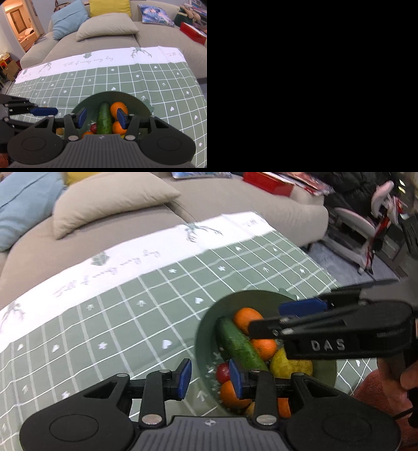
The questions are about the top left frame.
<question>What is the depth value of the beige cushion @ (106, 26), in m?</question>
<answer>~0.559 m</answer>
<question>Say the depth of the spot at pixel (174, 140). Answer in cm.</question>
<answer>~4.4 cm</answer>
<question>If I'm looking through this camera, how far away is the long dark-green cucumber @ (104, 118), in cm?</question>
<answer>~21.6 cm</answer>
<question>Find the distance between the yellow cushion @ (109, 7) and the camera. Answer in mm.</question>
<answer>~719 mm</answer>
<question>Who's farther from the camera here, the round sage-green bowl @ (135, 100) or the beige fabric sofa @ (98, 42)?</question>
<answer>the beige fabric sofa</answer>
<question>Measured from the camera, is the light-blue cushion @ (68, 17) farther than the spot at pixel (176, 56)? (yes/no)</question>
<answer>yes</answer>
